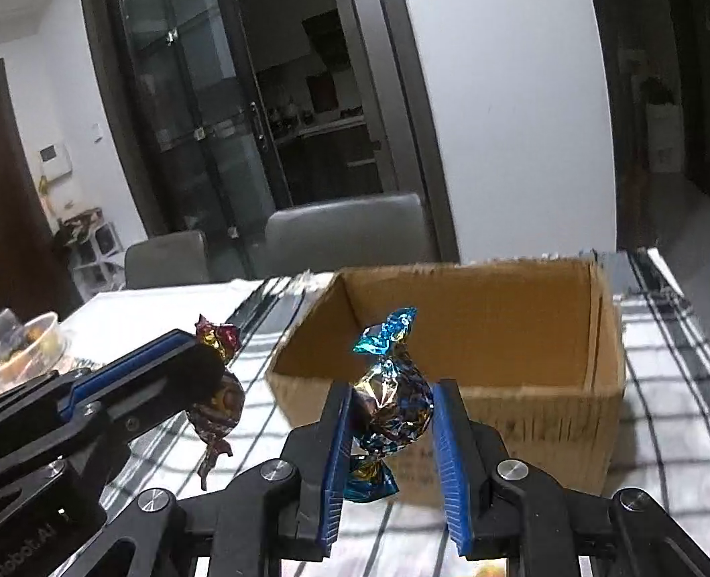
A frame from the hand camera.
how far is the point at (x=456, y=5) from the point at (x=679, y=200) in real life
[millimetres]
2231 mm

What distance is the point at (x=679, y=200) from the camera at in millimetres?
2148 mm

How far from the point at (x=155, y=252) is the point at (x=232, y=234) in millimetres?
980 mm

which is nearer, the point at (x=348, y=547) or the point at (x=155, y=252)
the point at (x=348, y=547)

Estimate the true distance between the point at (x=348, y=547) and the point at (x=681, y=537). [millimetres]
307 mm

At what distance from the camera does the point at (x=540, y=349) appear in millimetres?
347 mm

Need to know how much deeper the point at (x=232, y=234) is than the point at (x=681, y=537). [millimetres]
1923 mm

